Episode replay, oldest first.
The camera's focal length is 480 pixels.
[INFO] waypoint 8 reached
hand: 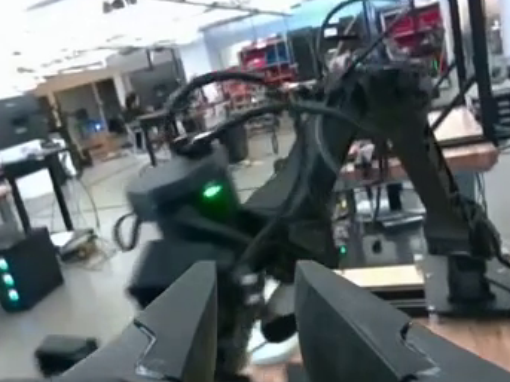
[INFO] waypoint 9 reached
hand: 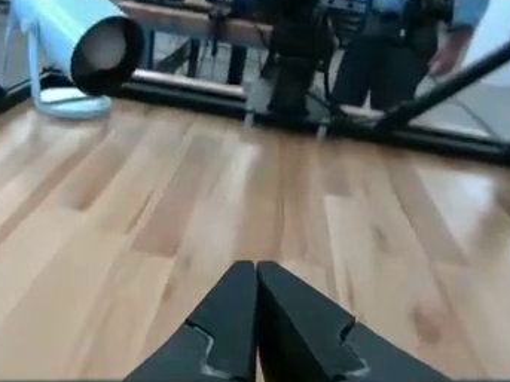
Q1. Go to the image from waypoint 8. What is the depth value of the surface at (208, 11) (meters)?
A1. 5.82

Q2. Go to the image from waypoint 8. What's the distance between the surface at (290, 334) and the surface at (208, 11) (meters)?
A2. 5.68

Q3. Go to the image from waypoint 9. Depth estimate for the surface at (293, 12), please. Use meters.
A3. 0.56

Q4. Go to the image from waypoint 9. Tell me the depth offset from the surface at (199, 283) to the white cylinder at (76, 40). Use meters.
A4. 0.17

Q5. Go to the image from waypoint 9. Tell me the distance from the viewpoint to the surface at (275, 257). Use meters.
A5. 0.42

